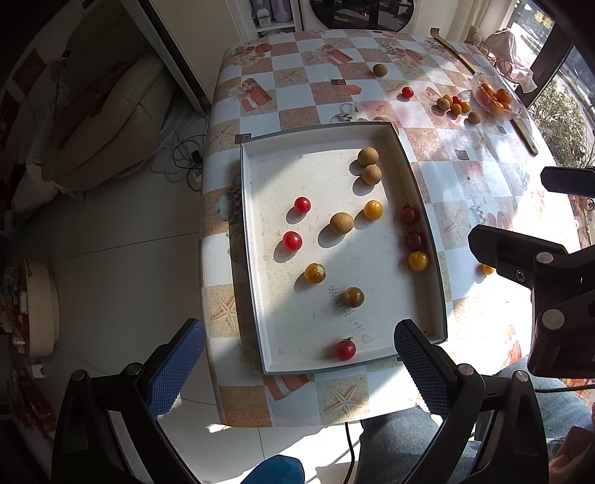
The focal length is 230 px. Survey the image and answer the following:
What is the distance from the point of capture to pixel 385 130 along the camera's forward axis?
0.274 metres

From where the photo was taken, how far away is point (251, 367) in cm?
25.4

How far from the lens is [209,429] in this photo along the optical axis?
76.2 cm

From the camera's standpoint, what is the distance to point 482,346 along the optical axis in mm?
223

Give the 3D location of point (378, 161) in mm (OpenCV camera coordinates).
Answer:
(109, -128, 285)

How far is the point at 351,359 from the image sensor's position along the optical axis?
0.228 m

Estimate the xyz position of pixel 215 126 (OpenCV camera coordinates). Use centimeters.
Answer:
(-14.1, -21.6, 32.6)

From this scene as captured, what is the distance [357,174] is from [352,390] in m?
0.275

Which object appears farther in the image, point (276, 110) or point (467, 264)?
point (276, 110)

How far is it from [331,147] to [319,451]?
106.5cm

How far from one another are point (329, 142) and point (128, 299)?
1157mm

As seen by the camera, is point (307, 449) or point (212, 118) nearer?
point (212, 118)

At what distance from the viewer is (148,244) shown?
944mm

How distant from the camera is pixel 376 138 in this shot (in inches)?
11.48

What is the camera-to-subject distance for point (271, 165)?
300 millimetres

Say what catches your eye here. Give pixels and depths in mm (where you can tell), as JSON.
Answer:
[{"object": "white tray", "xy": [260, 209], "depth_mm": 289}, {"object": "red tomato", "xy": [346, 350], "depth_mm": 228}, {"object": "sofa", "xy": [93, 123]}]

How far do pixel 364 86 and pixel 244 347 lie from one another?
45.6cm

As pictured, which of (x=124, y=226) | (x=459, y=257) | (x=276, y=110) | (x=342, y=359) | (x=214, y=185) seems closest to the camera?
(x=342, y=359)
